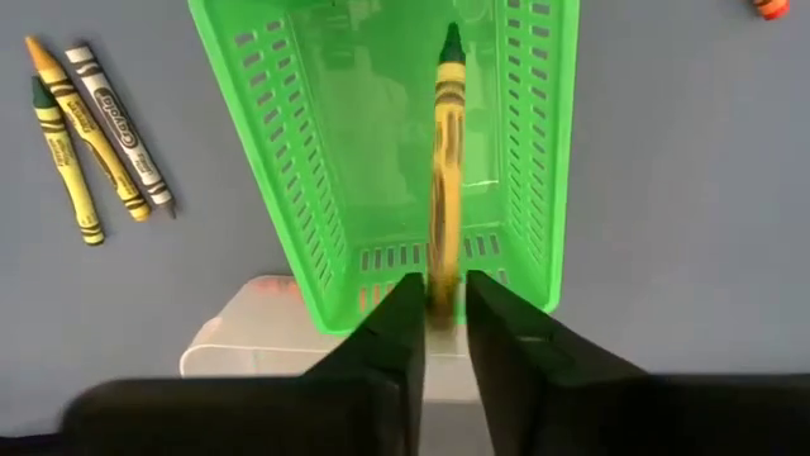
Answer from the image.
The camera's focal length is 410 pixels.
**Question:** Is moving up or moving down in the wrist cam view what aims the gripper at the yellow crayon located at column 52, row 74?
**Answer:** up

**Question:** Need to align with the green tray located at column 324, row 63: what's my horizontal and vertical correction, in cm? Just the number. Use signs: + is right and up.
**Answer:** [-5, 6]

**Question:** What's the depth to the yellow crayon located at column 52, row 74, in cm? Just the number.
**Answer:** 18

**Question:** How much further along its pointing direction must the tool tip go to reach the level of the green tray, in cm? Just the number.
**Answer:** 10

**Question:** The yellow crayon located at column 52, row 74, left or right of the fingertips, and how much, in cm? Just the number. Positive means right.
**Answer:** -16

